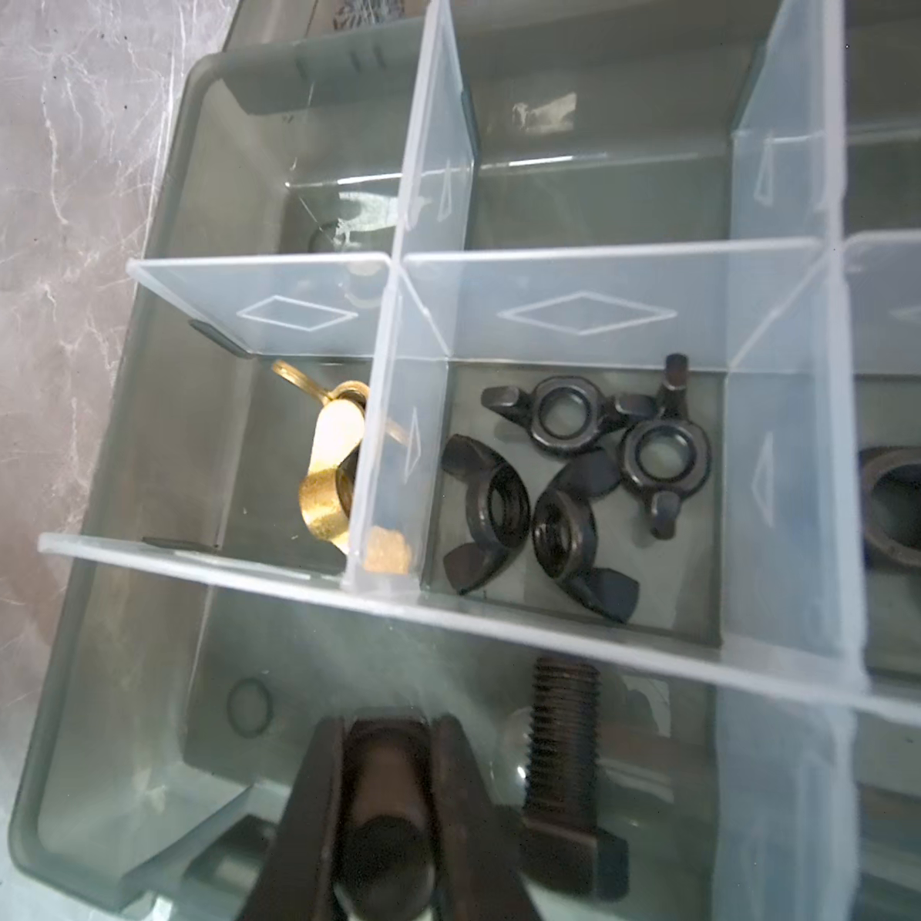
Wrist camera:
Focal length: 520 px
- Hey, is the matching screw at column 562, row 744 within 3.7 in of your fingertips right now?
- yep
